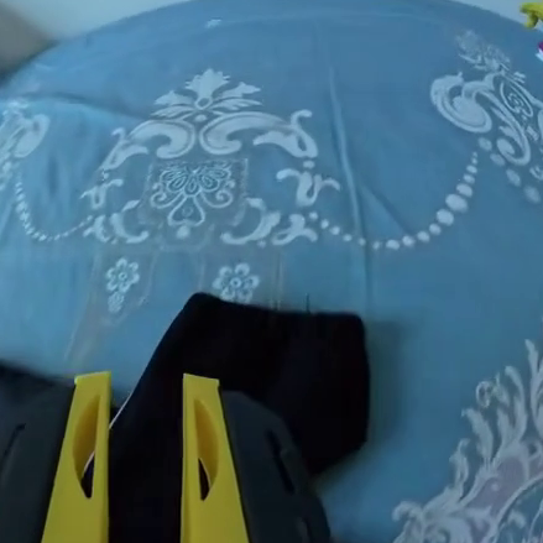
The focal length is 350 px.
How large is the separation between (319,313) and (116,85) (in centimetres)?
40.6

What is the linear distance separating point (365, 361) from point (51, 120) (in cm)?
49.5

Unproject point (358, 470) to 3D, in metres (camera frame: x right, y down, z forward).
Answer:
(0.062, 0.116, 0.195)

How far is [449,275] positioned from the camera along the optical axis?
0.25m

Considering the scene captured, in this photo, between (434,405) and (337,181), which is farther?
(337,181)

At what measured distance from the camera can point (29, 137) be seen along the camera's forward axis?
0.42 metres

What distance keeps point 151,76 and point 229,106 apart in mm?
142

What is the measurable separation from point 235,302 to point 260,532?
202 mm

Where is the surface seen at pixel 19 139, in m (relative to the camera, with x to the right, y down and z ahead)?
(-0.345, -0.229, 0.424)

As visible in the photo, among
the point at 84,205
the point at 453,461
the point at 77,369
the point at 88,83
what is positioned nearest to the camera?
the point at 453,461

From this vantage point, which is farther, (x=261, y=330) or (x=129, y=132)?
(x=129, y=132)

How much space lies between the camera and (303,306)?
250 millimetres

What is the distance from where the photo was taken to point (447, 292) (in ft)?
0.80

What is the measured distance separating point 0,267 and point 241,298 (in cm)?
28.4

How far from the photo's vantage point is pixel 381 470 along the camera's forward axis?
19.4 centimetres

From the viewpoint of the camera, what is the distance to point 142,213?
0.31 metres

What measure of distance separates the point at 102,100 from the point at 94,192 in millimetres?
168

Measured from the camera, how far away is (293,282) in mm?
259

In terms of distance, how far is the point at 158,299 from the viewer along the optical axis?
26.5 centimetres

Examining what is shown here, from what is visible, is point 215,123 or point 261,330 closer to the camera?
point 261,330

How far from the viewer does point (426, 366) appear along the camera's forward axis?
223mm

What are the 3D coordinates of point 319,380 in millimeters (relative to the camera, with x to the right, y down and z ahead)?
(30, 61, 201)

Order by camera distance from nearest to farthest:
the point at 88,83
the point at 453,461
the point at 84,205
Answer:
the point at 453,461 → the point at 84,205 → the point at 88,83
